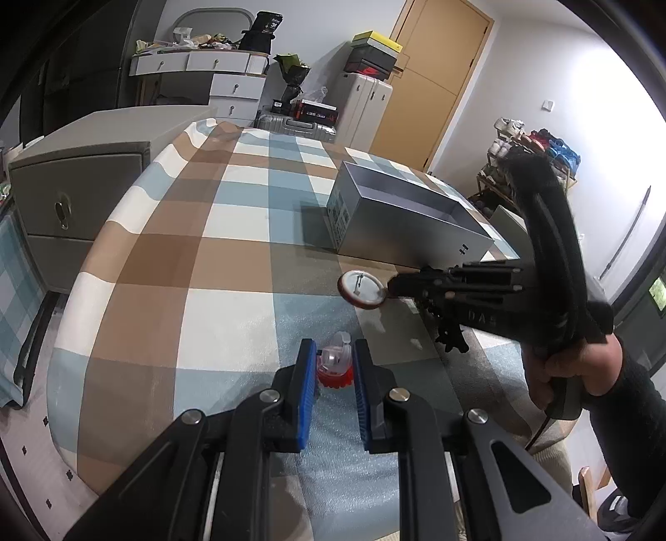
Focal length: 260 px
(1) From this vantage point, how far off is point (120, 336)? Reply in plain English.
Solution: About 11.7 centimeters.
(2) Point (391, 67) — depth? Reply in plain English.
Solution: 128.0 centimeters or so.
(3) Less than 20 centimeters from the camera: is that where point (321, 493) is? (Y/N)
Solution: Y
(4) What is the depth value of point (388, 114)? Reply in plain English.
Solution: Close to 190.1 centimeters.
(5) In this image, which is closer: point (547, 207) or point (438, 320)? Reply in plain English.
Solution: I'd say point (547, 207).
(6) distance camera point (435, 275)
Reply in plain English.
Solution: Roughly 20.0 centimeters.
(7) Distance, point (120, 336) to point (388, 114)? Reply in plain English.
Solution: Somewhere around 245.3 centimeters.
